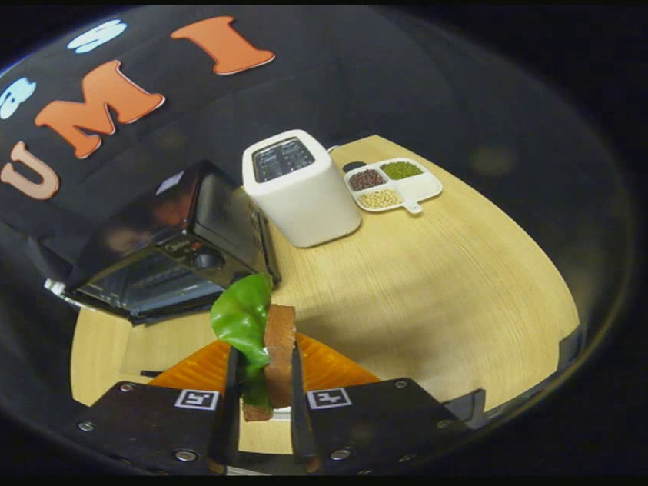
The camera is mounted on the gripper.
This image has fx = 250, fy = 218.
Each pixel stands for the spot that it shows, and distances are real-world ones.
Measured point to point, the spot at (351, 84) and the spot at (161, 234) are 593 mm apart.
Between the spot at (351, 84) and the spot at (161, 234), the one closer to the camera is the spot at (161, 234).
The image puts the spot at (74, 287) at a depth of 264 mm.
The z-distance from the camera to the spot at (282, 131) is 589 mm.
